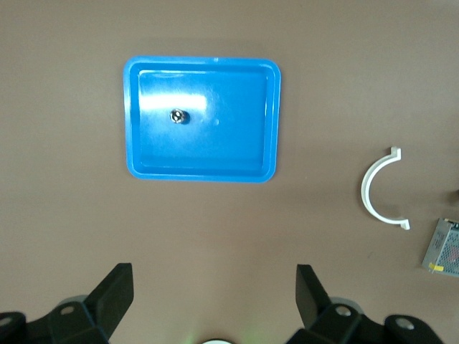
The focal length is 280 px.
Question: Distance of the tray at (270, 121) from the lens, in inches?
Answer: Depth: 24.1 inches.

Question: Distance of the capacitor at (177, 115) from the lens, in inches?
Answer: Depth: 22.9 inches.

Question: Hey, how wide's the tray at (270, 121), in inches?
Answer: That'd be about 13.0 inches.

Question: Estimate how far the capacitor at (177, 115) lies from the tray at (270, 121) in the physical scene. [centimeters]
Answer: I get 20.0 centimeters.

